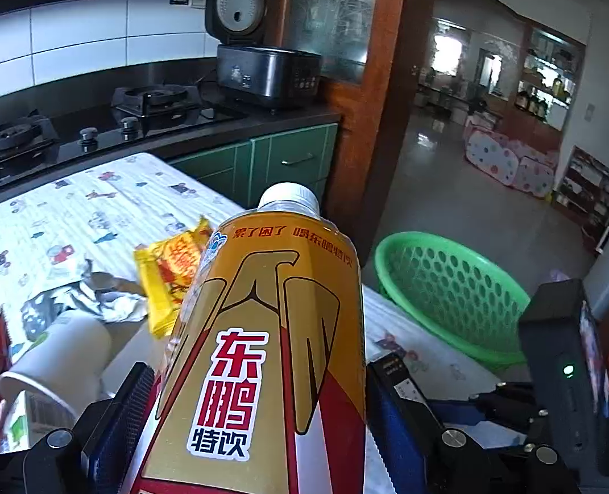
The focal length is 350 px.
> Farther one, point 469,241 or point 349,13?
point 469,241
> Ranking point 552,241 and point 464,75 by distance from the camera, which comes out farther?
point 464,75
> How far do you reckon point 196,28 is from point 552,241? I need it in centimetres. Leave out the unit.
310.9
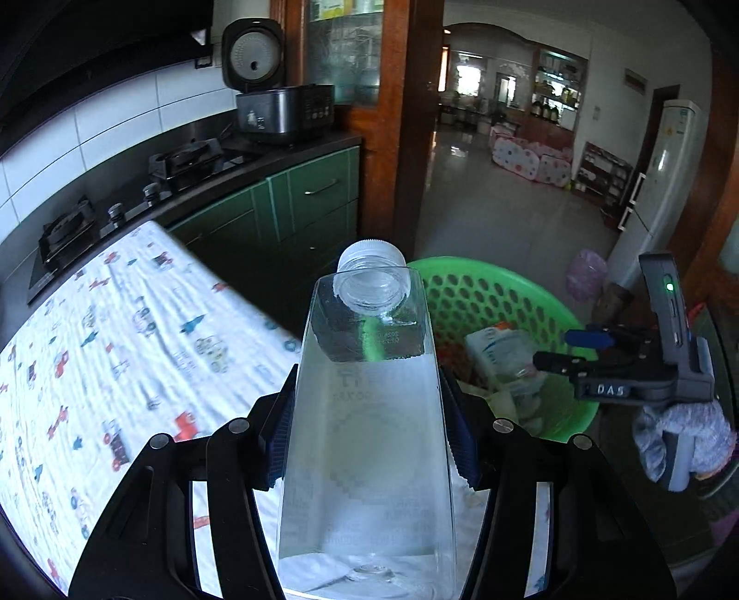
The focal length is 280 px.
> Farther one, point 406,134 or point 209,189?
point 406,134
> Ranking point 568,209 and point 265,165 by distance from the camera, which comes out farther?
point 568,209
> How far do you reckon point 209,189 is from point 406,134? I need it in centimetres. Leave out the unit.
67.5
